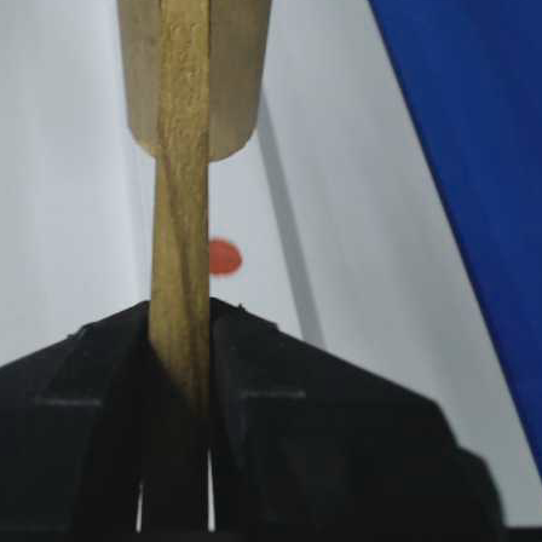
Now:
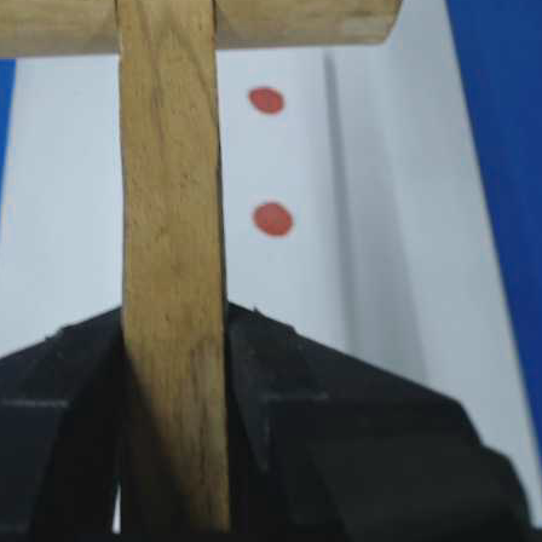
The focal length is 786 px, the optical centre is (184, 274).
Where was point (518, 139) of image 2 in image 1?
[429, 39]
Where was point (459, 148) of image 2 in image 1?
[373, 56]
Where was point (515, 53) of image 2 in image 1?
out of view
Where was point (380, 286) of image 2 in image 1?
[314, 186]
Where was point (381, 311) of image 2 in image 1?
[318, 208]
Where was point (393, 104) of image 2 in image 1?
[306, 29]
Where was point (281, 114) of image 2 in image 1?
hidden
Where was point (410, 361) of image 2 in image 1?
[352, 245]
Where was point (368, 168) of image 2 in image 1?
[289, 88]
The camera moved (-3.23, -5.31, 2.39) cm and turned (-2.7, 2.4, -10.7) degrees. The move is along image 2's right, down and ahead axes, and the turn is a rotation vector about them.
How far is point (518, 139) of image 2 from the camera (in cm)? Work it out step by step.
In image 1: (429, 39)
Lens distortion: small
With the camera's turn undone = (429, 39) rotated by (2.7, -2.4, 10.7) degrees = (439, 49)
Shift in y = 49 - 139 = -90 px
Pixels from centre = 49 - 274 = -225 px
Depth = (focal length * move down - pixels from centre * move ahead) / shift = (786 * (-5.31) - (-225) * 2.39) / (-90) = (-4173.66 - (-537.75)) / (-90) = -3635.91 / (-90) = 40.4 cm
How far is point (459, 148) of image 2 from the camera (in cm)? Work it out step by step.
In image 1: (373, 56)
Lens distortion: small
With the camera's turn undone = (373, 56) rotated by (2.7, -2.4, 10.7) degrees = (382, 54)
Shift in y = 54 - 148 = -94 px
Pixels from centre = 54 - 274 = -220 px
Depth = (focal length * move down - pixels from centre * move ahead) / shift = (786 * (-5.31) - (-220) * 2.39) / (-94) = (-4173.66 - (-525.8)) / (-94) = -3647.86 / (-94) = 38.8 cm
